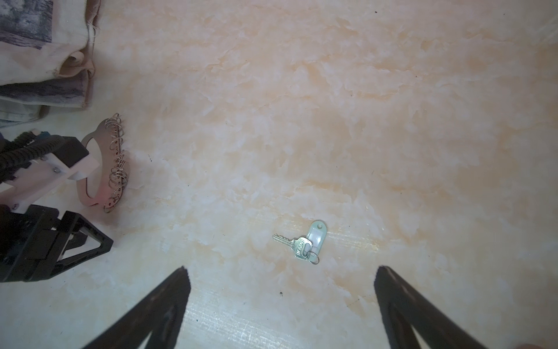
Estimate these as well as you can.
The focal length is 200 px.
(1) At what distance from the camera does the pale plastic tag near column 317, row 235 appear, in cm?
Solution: Around 25.6 cm.
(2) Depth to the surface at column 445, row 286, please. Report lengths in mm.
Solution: Around 228 mm.
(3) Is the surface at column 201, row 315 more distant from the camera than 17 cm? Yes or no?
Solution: Yes.
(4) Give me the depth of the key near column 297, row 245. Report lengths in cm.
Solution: Around 25.6 cm.
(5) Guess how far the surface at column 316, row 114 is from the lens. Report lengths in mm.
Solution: Around 300 mm.
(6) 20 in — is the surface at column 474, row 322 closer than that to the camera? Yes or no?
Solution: Yes.
